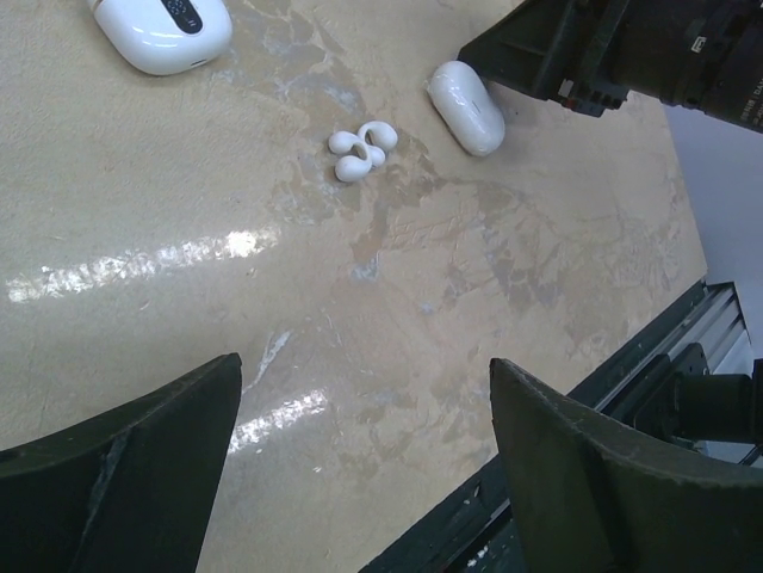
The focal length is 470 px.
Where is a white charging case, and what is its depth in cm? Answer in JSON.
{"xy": [165, 36], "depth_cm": 18.7}
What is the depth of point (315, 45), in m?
0.263
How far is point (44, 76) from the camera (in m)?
0.178
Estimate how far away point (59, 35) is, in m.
0.183
